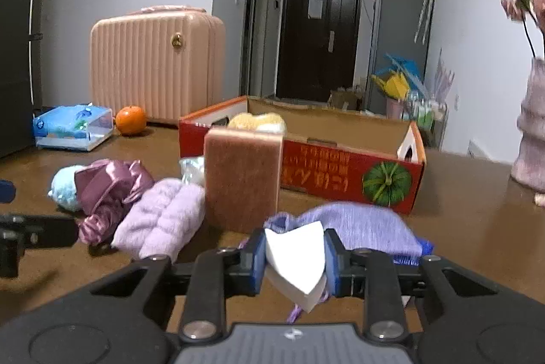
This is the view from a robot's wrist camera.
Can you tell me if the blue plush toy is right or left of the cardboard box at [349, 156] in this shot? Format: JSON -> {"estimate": "left"}
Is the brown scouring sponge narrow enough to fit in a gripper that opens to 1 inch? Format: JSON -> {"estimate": false}
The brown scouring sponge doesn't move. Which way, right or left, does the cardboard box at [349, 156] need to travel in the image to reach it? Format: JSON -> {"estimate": "left"}
